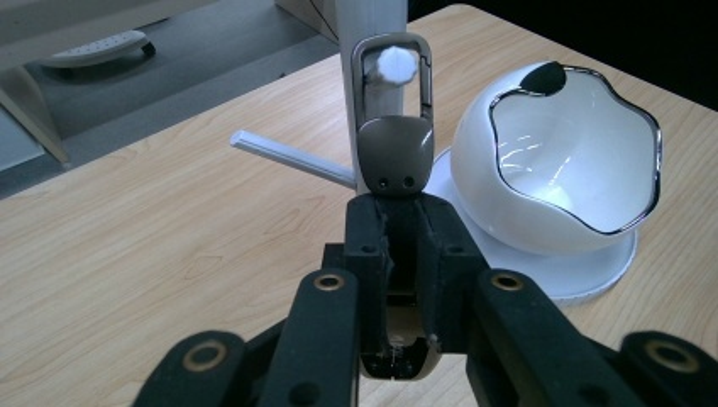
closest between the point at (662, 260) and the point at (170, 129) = the point at (662, 260)
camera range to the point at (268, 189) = 33.6cm
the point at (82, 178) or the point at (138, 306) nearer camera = the point at (138, 306)
